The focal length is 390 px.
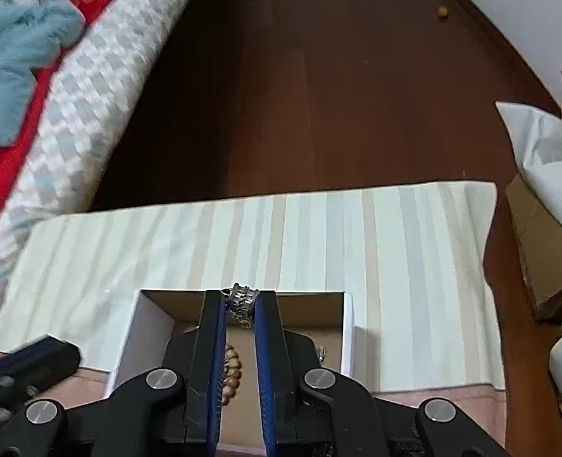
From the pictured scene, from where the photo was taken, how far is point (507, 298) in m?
0.721

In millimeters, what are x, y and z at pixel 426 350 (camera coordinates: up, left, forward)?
(-103, -124, 304)

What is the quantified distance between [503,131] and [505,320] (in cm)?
56.4

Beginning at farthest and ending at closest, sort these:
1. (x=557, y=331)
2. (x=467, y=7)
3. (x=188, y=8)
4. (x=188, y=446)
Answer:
(x=188, y=8), (x=467, y=7), (x=557, y=331), (x=188, y=446)

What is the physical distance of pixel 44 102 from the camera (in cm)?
65.0

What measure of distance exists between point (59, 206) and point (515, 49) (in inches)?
53.97

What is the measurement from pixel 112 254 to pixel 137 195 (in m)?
0.755

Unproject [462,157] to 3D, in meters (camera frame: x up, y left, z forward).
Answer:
(0.180, -0.493, 0.959)

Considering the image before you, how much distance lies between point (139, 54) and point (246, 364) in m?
0.750

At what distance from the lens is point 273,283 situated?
1.231 ft

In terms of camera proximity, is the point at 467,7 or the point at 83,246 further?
the point at 467,7

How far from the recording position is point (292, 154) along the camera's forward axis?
3.618 ft

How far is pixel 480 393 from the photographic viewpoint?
0.271 m

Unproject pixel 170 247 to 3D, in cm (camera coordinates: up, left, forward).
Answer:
(-2.2, 12.2, 42.0)

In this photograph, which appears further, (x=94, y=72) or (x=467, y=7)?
(x=467, y=7)

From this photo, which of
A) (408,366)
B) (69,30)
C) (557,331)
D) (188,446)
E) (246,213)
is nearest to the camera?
(188,446)

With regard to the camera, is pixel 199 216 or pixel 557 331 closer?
pixel 199 216

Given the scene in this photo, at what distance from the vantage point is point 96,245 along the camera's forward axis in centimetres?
45.5

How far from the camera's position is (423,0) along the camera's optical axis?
4.812 ft

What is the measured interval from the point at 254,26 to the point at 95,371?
1668mm

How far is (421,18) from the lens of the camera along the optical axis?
138.1cm

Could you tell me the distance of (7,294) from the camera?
0.440 meters

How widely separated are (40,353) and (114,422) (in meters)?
0.127
